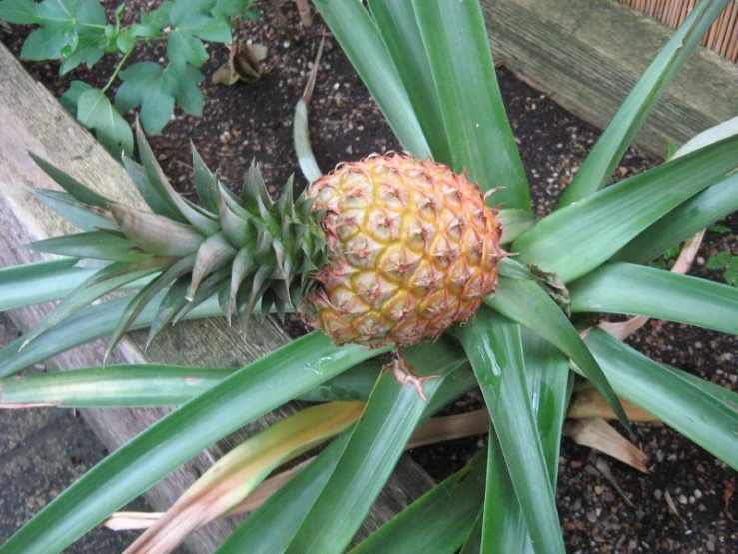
Report the depth value at the surface at (212, 221). No need to be exact. Use a full sentence.
The surface at (212, 221) is at a depth of 65 cm.

What is the depth value of the surface at (730, 99)? No need to be exact. Use a full sentence.
The range from the camera to the surface at (730, 99) is 95 cm.

Tell me the distance between the camera and the pineapple crown at pixel (187, 243). No need to be exact. Use a full sentence.
In this image, the depth of the pineapple crown at pixel (187, 243) is roughly 64 cm.

Could you check if the pineapple at pixel (294, 250) is closer to the camera than 100 cm?
yes

Kindly provide the distance between the pineapple at pixel (294, 250) and the pineapple crown at pixel (187, 243). No need to be exact. Use a full sentence.
The vector from the pineapple at pixel (294, 250) to the pineapple crown at pixel (187, 243) has a length of 6 cm.

